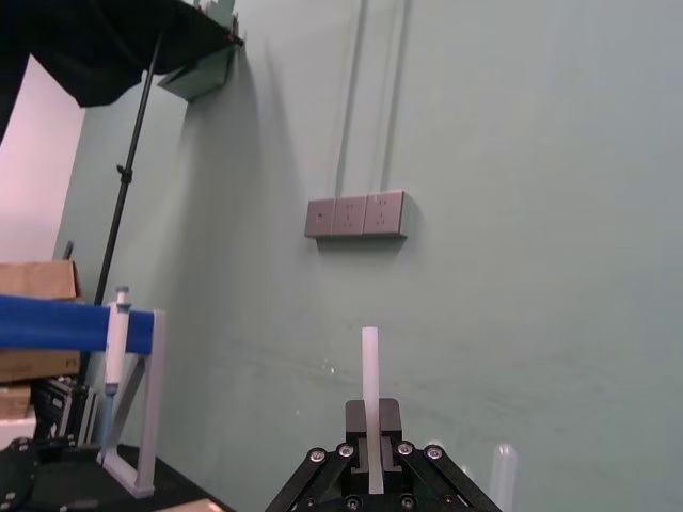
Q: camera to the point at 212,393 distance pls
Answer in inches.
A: Around 45.1 inches.
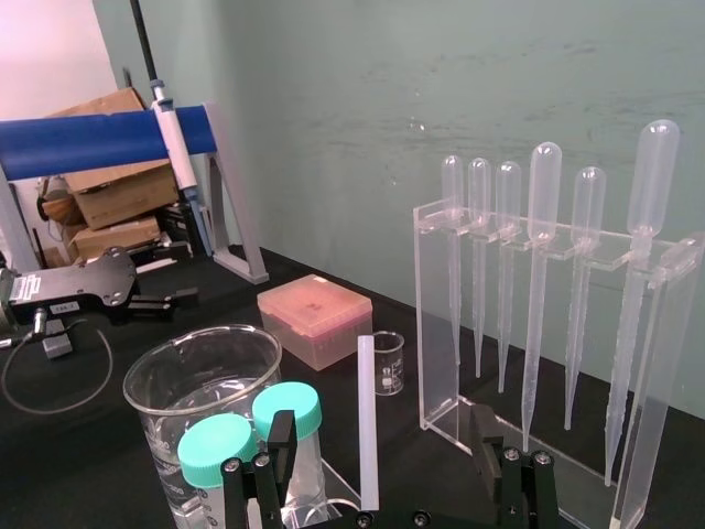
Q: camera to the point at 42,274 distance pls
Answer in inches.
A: Around 15.2 inches.
